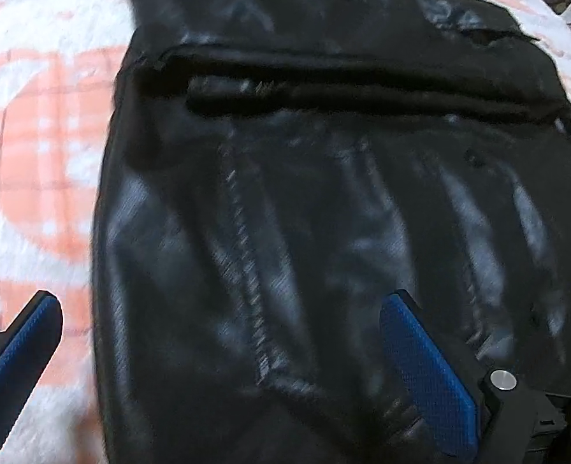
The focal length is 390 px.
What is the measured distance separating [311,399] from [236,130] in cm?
14.7

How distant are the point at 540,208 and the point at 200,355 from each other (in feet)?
0.805

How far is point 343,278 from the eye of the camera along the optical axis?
17.4cm

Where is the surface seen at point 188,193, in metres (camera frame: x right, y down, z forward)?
(-0.043, -0.017, 0.173)

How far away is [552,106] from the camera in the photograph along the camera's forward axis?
1.024 ft

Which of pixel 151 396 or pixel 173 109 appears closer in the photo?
pixel 151 396

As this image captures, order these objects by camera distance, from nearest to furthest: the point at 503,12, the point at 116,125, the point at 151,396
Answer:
the point at 151,396 < the point at 116,125 < the point at 503,12

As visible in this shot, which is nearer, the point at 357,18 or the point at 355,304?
the point at 355,304

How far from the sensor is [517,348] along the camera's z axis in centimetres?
18.5

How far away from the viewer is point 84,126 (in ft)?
0.655

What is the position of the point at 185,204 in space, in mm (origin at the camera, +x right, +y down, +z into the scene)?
(-44, -12, 169)

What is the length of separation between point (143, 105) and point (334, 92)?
11.9 cm

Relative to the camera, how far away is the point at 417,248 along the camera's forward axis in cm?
19.3

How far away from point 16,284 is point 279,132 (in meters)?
0.161

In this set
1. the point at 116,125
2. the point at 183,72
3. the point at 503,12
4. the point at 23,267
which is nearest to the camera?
the point at 23,267

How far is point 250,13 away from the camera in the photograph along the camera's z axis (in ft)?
0.759

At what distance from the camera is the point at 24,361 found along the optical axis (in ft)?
0.265

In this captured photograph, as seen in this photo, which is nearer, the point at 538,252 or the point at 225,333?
the point at 225,333

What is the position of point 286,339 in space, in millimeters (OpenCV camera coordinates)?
(1, 43, 154)

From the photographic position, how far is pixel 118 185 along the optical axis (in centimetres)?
16.2

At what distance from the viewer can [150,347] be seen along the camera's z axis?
13.3 cm

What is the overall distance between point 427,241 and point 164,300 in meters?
0.133

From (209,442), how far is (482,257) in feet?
0.557
